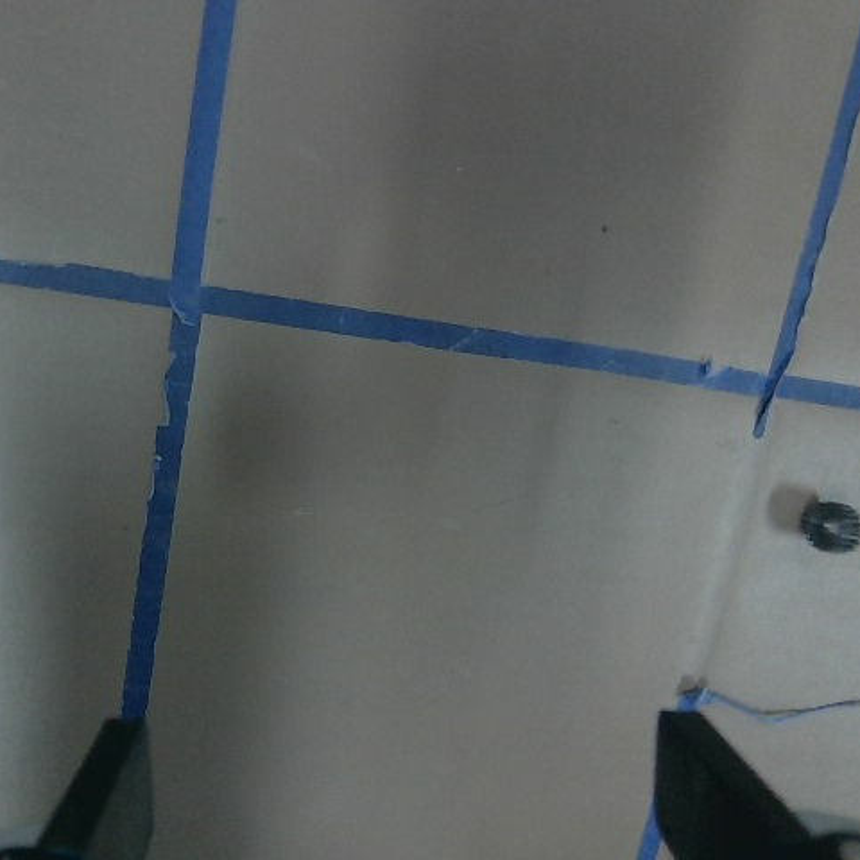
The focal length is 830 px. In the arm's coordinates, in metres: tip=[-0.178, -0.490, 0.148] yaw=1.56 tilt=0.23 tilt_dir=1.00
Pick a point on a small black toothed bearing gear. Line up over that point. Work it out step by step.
Small black toothed bearing gear: at (832, 524)
Going straight down, the gripper lands at: (282, 493)
Offset right in the image: about 0.243 m
Offset up in the image: about -0.032 m
Image right, in the arm's axes = (cos(yaw), sin(yaw)) = (cos(1.56), sin(1.56)) = (0.011, 1.000)
Image up, in the arm's axes = (-sin(yaw), cos(yaw)) = (-1.000, 0.011)
Move = offset right * image right + offset up * image up = 0.243 * (0.011, 1.000) + (-0.032) * (-1.000, 0.011) = (0.035, 0.243) m
Target = tip + move = (-0.178, -0.490) + (0.035, 0.243) = (-0.143, -0.247) m
Distance to move = sqrt(0.035^2 + 0.243^2) = 0.246 m
Lined up before moving (within 0.02 m)? 0.246 >= 0.02, so no
